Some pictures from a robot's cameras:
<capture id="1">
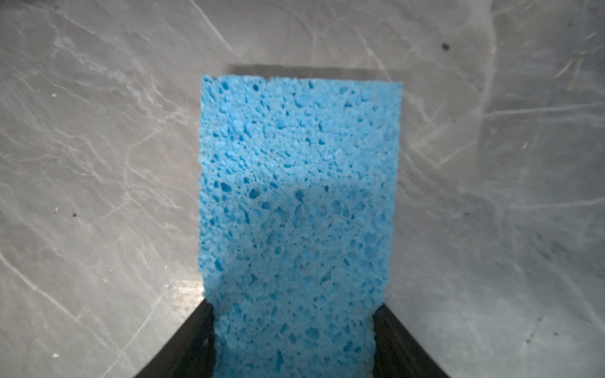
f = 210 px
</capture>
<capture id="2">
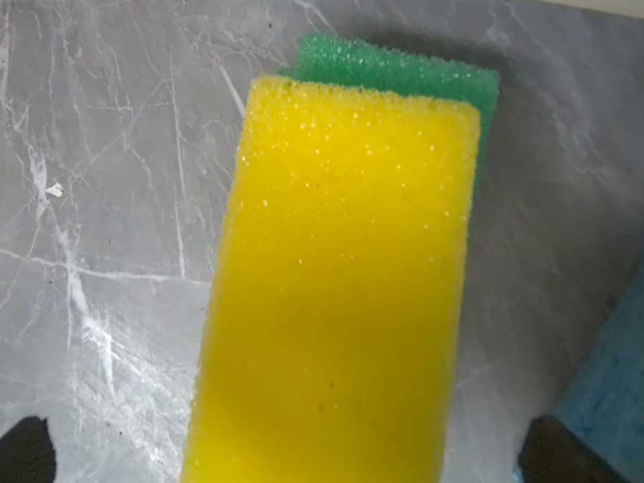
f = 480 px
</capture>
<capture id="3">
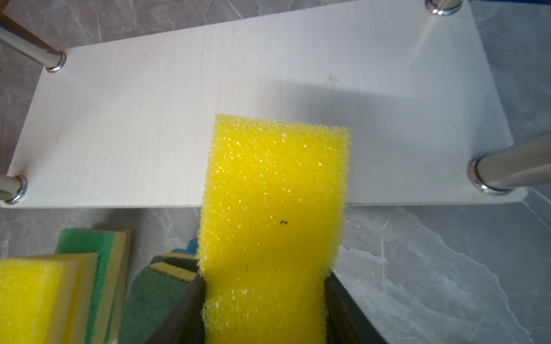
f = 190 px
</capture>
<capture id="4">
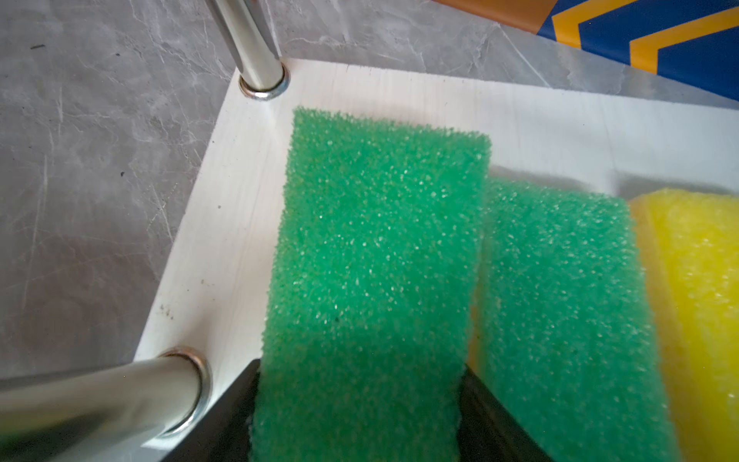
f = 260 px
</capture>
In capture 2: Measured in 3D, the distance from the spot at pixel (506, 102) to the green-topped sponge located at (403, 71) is 62mm.
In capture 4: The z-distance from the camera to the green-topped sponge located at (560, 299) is 105mm.
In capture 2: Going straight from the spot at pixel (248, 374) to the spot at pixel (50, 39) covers 182mm.
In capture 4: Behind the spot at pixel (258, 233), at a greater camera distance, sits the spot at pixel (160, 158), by 86mm.
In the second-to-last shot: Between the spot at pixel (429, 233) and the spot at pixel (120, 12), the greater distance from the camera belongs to the spot at pixel (120, 12).
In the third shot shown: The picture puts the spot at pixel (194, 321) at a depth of 75mm.
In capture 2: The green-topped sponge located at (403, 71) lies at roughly 155mm from the camera.
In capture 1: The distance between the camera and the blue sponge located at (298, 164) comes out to 80mm.
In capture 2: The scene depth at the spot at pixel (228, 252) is 136mm.
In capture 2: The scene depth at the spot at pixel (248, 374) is 134mm.
